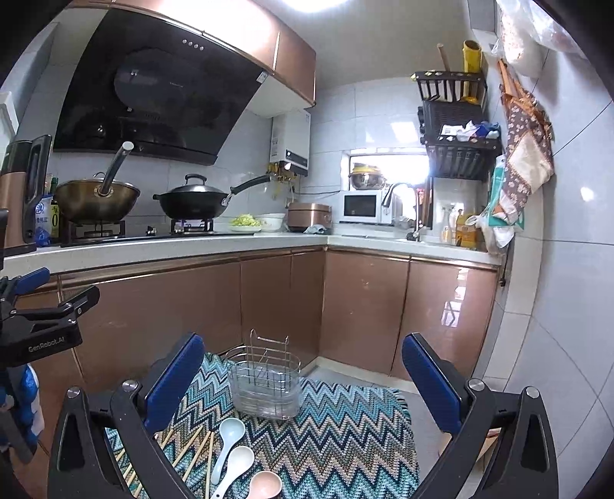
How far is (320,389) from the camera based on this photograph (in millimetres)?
526

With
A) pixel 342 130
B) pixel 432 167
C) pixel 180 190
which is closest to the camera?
pixel 180 190

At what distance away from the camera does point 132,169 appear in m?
0.807

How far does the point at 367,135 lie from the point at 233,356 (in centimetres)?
173.1

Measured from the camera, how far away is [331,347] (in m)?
1.312

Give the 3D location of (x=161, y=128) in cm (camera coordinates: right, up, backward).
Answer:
(-62.1, 60.9, -76.3)

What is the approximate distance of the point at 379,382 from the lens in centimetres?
116.5

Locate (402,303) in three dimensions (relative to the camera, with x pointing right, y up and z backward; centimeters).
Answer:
(48.1, -17.7, -106.7)

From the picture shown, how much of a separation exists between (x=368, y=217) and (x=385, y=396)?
4.427 ft

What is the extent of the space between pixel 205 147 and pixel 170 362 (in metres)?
1.247

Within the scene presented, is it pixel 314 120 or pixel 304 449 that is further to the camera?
pixel 314 120

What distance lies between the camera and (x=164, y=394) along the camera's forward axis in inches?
2.68

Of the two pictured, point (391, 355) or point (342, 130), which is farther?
point (342, 130)

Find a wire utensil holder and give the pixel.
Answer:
[266,383]

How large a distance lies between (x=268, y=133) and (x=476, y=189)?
151.9cm

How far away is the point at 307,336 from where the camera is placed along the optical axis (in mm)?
1208

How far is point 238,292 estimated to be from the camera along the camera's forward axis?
30.07 inches

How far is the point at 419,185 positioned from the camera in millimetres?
1414
